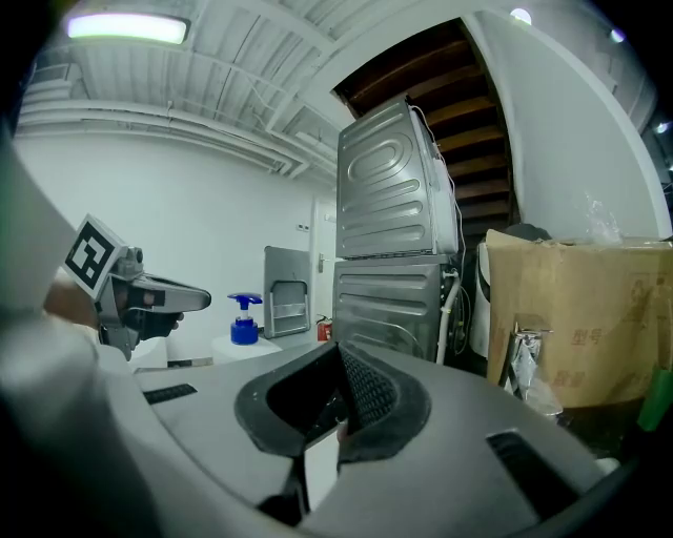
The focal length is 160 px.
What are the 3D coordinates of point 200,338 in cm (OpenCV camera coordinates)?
(-147.3, 80.0, 129.3)

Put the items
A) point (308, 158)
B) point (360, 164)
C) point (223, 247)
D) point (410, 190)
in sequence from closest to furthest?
point (410, 190), point (360, 164), point (223, 247), point (308, 158)

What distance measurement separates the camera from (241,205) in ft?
5.588

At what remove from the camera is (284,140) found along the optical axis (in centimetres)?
147.6

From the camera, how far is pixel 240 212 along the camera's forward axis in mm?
1698

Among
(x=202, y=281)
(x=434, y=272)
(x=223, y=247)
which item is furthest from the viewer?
(x=223, y=247)

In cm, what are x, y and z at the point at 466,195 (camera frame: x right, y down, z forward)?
(131.0, -69.9, 130.7)

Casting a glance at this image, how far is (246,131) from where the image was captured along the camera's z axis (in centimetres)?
128.8

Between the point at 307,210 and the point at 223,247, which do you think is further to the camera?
the point at 307,210

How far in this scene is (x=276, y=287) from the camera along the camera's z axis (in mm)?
1797

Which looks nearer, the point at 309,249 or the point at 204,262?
the point at 204,262

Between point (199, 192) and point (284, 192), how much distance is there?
111.5cm

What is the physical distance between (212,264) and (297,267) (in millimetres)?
998

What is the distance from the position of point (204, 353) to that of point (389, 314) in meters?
1.963

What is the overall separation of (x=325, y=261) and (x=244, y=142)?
1.993 m

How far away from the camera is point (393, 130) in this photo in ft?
1.926

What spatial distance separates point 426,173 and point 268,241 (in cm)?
189.3

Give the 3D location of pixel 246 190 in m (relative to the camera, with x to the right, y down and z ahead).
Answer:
(-1.160, -0.925, 1.749)

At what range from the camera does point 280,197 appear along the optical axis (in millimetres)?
2083

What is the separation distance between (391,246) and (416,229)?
11.4 centimetres

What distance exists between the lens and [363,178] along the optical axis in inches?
27.72

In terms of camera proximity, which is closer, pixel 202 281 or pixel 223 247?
pixel 202 281

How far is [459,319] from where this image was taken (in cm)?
67.7
